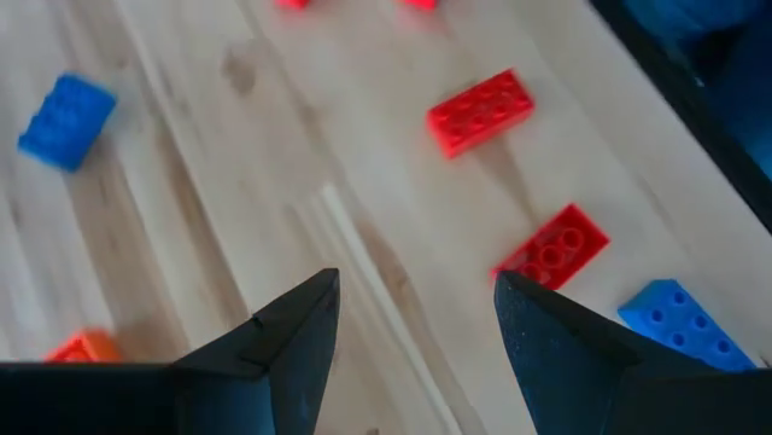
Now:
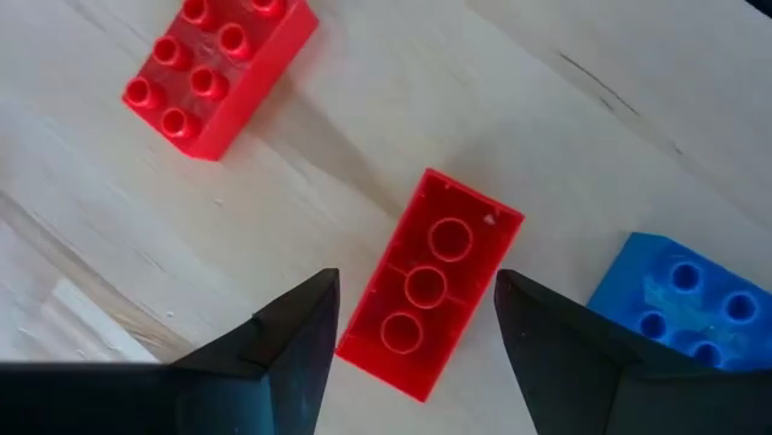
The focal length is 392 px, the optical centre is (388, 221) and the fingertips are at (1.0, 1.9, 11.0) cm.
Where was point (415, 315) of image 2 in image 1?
[543, 268]
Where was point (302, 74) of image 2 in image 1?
[511, 134]
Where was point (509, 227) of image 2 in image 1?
[602, 243]
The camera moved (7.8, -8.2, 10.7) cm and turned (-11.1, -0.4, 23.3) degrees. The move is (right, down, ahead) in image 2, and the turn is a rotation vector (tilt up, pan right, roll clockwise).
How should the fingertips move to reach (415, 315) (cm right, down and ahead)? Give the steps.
Same point in image 1: (543, 268)
Lens distortion: small
With the camera's turn undone = (543, 268) rotated by (11.1, 0.4, -23.3) degrees = (538, 127)
Disparity in y = 127 − 315 = -188 px
Pixels from centre = 127 − 221 = -94 px
Depth = (focal length × move down − pixels from centre × move ahead) / disparity = (392 × (-8.2) − (-94) × 10.7) / (-188) = (-3214.4 − (-1005.8)) / (-188) = -2208.6 / (-188) = 11.7 cm
Right of the camera = (x − centre x) × depth / focal length = (415 − 388) × 11.7 / 392 = 0.8 cm
Down from the camera = (y − centre y) × depth / focal length = (315 − 221) × 11.7 / 392 = 2.8 cm
Offset = (right, down, depth) − fingertips = (0.8, 2.8, 11.7) − (1.0, 1.9, 11.0) = (-0.2, 0.9, 0.7) cm
Would closing now pinch that exact spot? maybe
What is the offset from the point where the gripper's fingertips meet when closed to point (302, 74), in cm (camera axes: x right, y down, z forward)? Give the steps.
Same point in image 1: (511, 134)
Lens distortion: small
With the camera's turn undone = (511, 134) rotated by (11.1, 0.4, -23.3) degrees = (459, 4)
Disparity in x = 459 − 302 = 157 px
Pixels from centre = 459 − 388 = 71 px
Depth = (focal length × move right − pixels from centre × move ahead) / disparity = (392 × 7.8 − 71 × 10.7) / 157 = (3057.6 − 759.7) / 157 = 2297.9 / 157 = 14.6 cm
Right of the camera = (x − centre x) × depth / focal length = (302 − 388) × 14.6 / 392 = -3.2 cm
Down from the camera = (y − centre y) × depth / focal length = (74 − 221) × 14.6 / 392 = -5.5 cm
Offset = (right, down, depth) − fingertips = (-3.2, -5.5, 14.6) − (1.0, 1.9, 11.0) = (-4.2, -7.4, 3.6) cm
Would closing now pinch that exact spot? no
